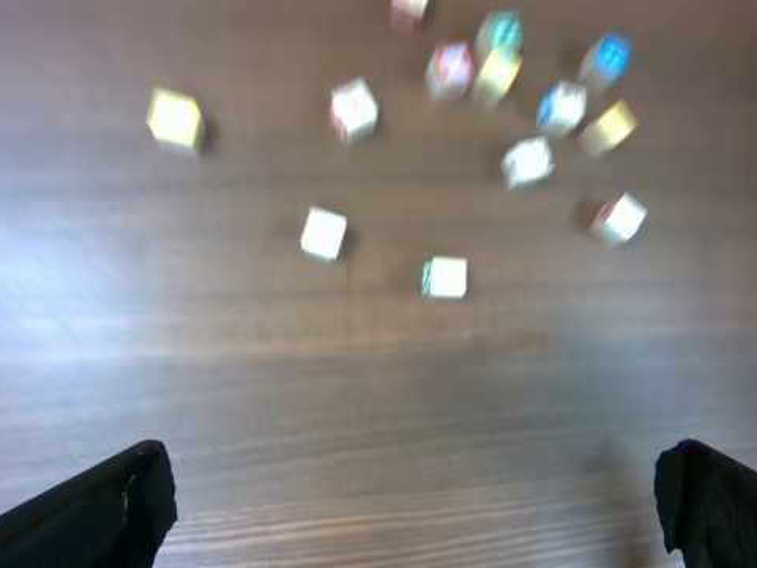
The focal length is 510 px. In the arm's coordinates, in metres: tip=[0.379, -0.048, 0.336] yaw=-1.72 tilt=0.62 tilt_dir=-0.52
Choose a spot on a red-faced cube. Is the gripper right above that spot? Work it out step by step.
Red-faced cube: pixel (451, 68)
Where the gripper would land: (318, 370)
Gap right in the picture ~ 0.106 m
Gap up in the picture ~ 0.267 m
Picture right, in the arm's axes = (cos(yaw), sin(yaw)) = (cos(-1.72), sin(-1.72)) = (-0.149, -0.989)
Picture up, in the arm's axes = (-sin(yaw), cos(yaw)) = (0.989, -0.149)
Move = gap right * picture right + gap up * picture up = 0.106 * (-0.149, -0.989) + 0.267 * (0.989, -0.149) = (0.248, -0.145) m
New position = tip + move = (0.379, -0.048) + (0.248, -0.145) = (0.627, -0.193) m
Length of the move = sqrt(0.248**2 + (-0.145)**2) = 0.287 m
Lined up (within 0.02 m)? 0.287 >= 0.02, so no
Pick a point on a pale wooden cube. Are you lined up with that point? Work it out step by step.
Pale wooden cube: pixel (175, 120)
Where the gripper would land: (318, 370)
Gap right in the picture ~ -0.117 m
Gap up in the picture ~ 0.192 m
Picture right, in the arm's axes = (cos(yaw), sin(yaw)) = (cos(-1.72), sin(-1.72)) = (-0.149, -0.989)
Picture up, in the arm's axes = (-sin(yaw), cos(yaw)) = (0.989, -0.149)
Move = gap right * picture right + gap up * picture up = -0.117 * (-0.149, -0.989) + 0.192 * (0.989, -0.149) = (0.207, 0.087) m
New position = tip + move = (0.379, -0.048) + (0.207, 0.087) = (0.586, 0.039) m
Length of the move = sqrt(0.207**2 + 0.087**2) = 0.225 m
Lined up (within 0.02 m)? 0.225 >= 0.02, so no
